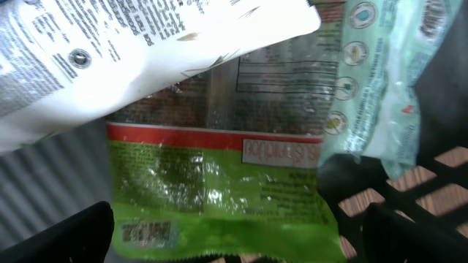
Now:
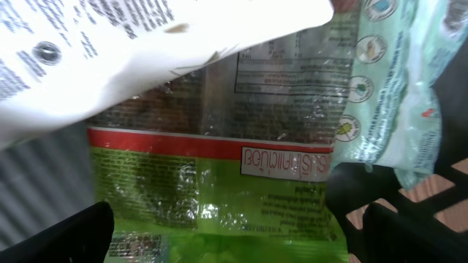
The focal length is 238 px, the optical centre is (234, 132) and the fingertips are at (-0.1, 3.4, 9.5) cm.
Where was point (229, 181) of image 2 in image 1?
[232, 169]
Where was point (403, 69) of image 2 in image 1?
[383, 70]
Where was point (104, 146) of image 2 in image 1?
[121, 139]
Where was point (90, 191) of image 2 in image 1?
[106, 182]
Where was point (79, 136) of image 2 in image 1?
[98, 133]
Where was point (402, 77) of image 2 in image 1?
[383, 77]
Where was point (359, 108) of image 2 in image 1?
[346, 105]
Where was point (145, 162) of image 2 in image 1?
[158, 153]
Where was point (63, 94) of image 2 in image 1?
[93, 94]
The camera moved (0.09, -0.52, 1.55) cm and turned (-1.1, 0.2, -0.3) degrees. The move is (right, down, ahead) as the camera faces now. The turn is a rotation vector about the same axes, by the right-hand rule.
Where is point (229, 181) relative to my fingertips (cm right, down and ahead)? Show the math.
Same point in image 1: (232, 169)
Lens distortion: small
Corrected for the turn = (232, 169) rotated by (1.1, -0.2, 0.3) degrees = (231, 164)
Shift in y = 164 − 181 = -17 px
Pixels from centre = 164 − 132 = 32 px
Depth = (focal length × move down − pixels from centre × move ahead) ÷ shift = (238 × (-0.52) − 32 × 1.55) ÷ (-17) = (-123.76 − 49.6) ÷ (-17) = -173.36 ÷ (-17) = 10.2 cm
Right of the camera = (x − centre x) × depth ÷ focal length = (229 − 234) × 10.2 ÷ 238 = -0.2 cm
Down from the camera = (y − centre y) × depth ÷ focal length = (181 − 132) × 10.2 ÷ 238 = 2.1 cm
Offset = (right, down, depth) − fingertips = (-0.2, 2.1, 10.2) − (-0.1, 3.4, 9.5) = (-0.1, -1.3, 0.7) cm
Between the fingers? maybe
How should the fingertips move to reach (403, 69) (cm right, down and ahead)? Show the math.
Same point in image 1: (383, 70)
Lens distortion: small
Corrected for the turn = (383, 70) rotated by (1.1, -0.2, 0.3) degrees = (383, 66)
Shift in x = 383 − 403 = -20 px
Pixels from centre = 383 − 234 = 149 px
Depth = (focal length × move right − pixels from centre × move ahead) ÷ shift = (238 × 0.09 − 149 × 1.55) ÷ (-20) = (21.42 − 230.95) ÷ (-20) = -209.53 ÷ (-20) = 10.5 cm
Right of the camera = (x − centre x) × depth ÷ focal length = (403 − 234) × 10.5 ÷ 238 = 7.5 cm
Down from the camera = (y − centre y) × depth ÷ focal length = (69 − 132) × 10.5 ÷ 238 = -2.8 cm
Offset = (right, down, depth) − fingertips = (7.5, -2.8, 10.5) − (-0.1, 3.4, 9.5) = (7.6, -6.2, 1.0) cm
Between the fingers? no
